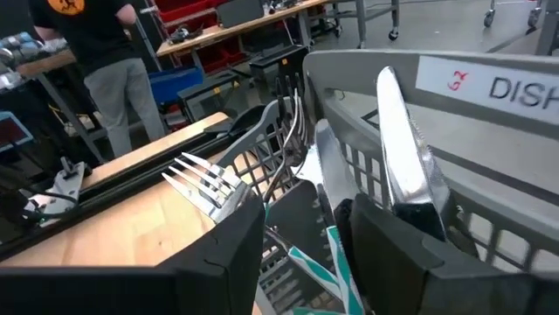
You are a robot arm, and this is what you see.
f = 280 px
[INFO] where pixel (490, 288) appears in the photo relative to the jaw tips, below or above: below
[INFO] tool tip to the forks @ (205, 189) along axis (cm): 6
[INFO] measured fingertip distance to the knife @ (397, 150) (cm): 4
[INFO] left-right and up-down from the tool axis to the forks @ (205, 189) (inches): left 2, then down 1
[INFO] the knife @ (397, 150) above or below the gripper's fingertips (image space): above
